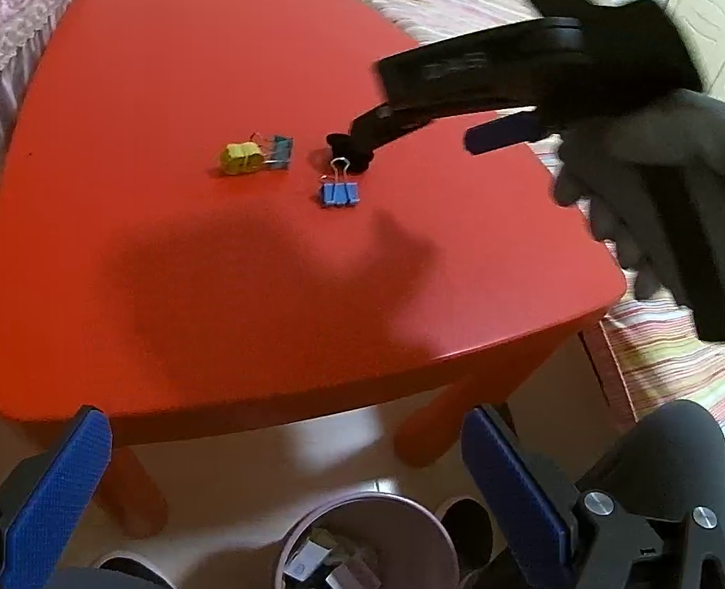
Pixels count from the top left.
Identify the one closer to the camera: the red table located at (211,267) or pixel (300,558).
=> red table located at (211,267)
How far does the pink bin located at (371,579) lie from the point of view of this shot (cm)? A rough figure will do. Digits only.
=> 52
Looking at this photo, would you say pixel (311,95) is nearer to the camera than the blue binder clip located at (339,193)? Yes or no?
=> no
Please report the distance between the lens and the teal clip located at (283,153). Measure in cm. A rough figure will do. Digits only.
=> 30
